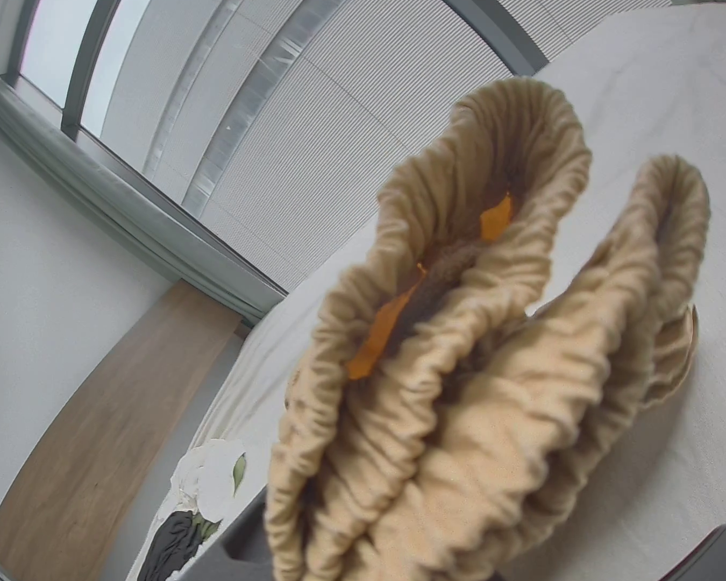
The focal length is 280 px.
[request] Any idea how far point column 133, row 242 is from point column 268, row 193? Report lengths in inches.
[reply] Around 29.8 in.
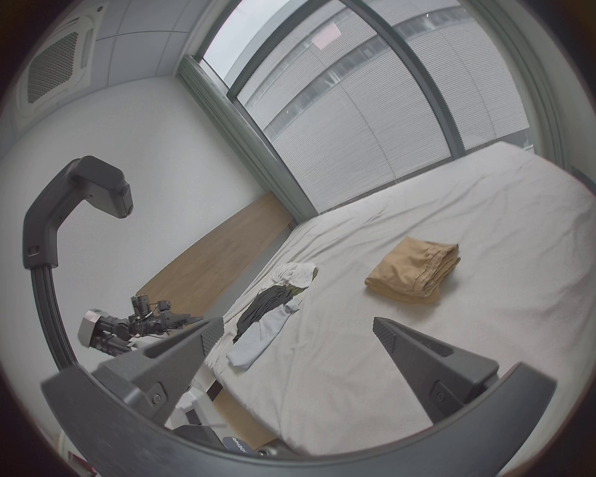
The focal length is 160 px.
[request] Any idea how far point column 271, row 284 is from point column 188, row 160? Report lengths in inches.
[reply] Around 50.2 in.
